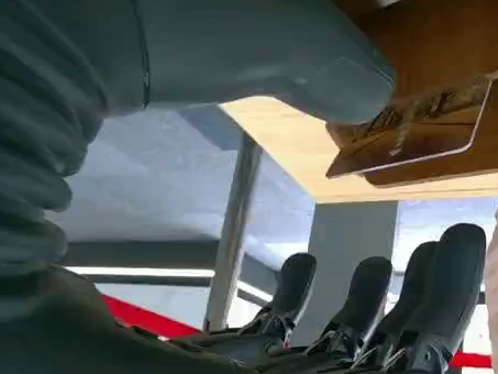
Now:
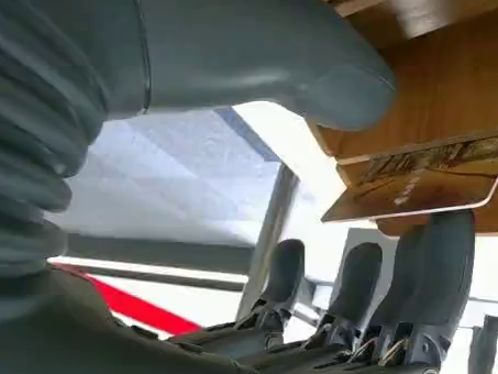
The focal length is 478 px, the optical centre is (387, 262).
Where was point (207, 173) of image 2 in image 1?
[161, 167]
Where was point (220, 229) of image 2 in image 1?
[180, 224]
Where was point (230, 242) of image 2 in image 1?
[192, 237]
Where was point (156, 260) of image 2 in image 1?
[114, 261]
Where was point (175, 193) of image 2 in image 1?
[128, 190]
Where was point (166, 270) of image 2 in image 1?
[125, 270]
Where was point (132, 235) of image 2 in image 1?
[85, 238]
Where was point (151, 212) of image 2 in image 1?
[104, 212]
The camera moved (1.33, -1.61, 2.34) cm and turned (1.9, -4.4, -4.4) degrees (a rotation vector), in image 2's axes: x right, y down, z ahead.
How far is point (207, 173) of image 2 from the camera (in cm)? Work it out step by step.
In image 1: (161, 167)
Lens distortion: small
Corrected for the turn = (161, 167) rotated by (-1.9, 4.4, 4.4) degrees = (213, 171)
Shift in x = 213 − 207 = 6 px, too small to triangulate
Depth by eye ≈ 217.9 cm
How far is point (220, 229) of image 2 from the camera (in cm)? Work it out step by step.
In image 1: (180, 224)
Lens distortion: small
Corrected for the turn = (180, 224) rotated by (-1.9, 4.4, 4.4) degrees = (225, 227)
Shift in x = 225 − 220 = 5 px, too small to triangulate
Depth by eye ≈ 282.8 cm
